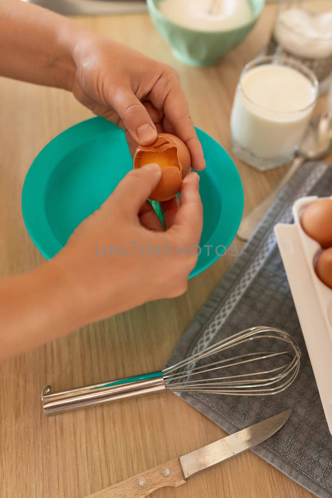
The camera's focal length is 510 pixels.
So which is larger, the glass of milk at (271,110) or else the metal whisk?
the metal whisk
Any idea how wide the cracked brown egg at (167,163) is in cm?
4.5 cm
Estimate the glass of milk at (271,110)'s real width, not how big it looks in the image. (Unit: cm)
7.6 cm
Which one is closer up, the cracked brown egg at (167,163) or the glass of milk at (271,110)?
the cracked brown egg
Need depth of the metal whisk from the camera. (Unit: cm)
41.0 cm
